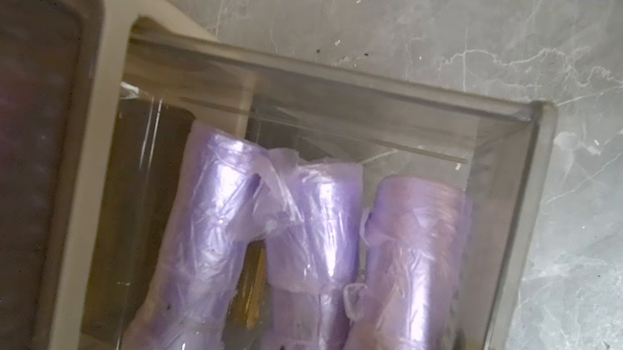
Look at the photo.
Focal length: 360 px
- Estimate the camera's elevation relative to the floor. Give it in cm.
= 24.0
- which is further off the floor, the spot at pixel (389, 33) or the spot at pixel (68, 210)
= spot at pixel (68, 210)
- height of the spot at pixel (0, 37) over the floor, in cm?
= 18.2
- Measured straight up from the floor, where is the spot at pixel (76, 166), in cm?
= 16.2
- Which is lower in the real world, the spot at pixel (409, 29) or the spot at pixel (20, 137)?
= spot at pixel (409, 29)
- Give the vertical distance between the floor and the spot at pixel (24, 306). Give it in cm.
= 16.8
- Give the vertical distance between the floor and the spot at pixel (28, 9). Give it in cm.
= 17.7
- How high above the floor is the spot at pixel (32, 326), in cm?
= 16.5
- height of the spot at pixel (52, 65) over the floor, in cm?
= 17.0
